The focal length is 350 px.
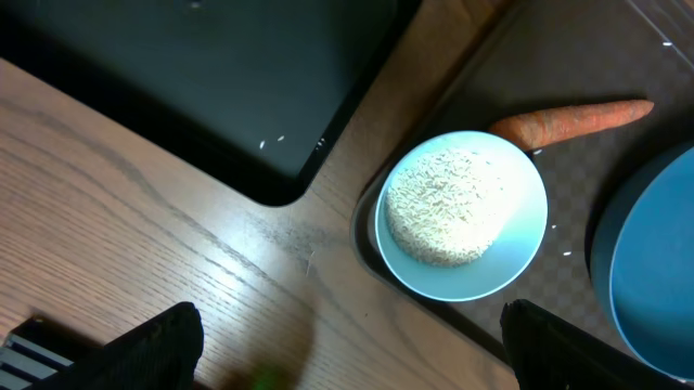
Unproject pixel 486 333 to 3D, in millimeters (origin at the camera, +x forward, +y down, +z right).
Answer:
(310, 122, 121)

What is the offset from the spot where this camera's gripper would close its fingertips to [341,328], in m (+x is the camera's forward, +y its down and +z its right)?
(0.209, 0.082, -0.006)

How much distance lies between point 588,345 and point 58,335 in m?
0.37

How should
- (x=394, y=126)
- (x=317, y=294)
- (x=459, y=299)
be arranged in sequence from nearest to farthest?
(x=459, y=299), (x=394, y=126), (x=317, y=294)

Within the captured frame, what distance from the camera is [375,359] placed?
1.023 feet

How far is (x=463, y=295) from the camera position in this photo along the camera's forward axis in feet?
0.83

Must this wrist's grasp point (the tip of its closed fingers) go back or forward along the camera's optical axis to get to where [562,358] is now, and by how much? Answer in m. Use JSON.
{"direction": "back", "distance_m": 0.027}

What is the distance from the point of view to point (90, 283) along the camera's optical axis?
28.3 cm

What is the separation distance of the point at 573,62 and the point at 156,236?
35.3 cm

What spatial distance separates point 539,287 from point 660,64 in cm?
20.2

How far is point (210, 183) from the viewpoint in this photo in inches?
10.75

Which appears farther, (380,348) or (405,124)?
(380,348)

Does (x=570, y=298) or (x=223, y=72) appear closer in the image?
(x=223, y=72)

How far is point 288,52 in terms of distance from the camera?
256mm

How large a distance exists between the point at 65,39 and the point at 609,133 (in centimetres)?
41.8

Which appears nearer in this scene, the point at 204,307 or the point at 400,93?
the point at 400,93

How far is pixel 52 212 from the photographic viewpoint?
10.64 inches

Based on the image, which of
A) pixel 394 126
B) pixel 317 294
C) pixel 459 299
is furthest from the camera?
pixel 317 294

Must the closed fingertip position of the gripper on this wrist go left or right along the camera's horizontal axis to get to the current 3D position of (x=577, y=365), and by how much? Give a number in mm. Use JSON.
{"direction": "right", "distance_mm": 43}

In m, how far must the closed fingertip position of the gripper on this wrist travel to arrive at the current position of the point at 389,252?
0.16

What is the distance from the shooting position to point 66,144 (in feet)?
0.85

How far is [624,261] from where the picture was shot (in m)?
0.30

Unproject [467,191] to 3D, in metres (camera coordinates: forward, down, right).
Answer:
(0.269, -0.003, 0.090)

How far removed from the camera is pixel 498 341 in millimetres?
312

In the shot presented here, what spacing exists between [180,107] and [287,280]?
158 millimetres

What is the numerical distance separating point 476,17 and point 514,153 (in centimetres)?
10.8

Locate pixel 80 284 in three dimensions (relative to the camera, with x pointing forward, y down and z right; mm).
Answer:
(283, 72, -218)
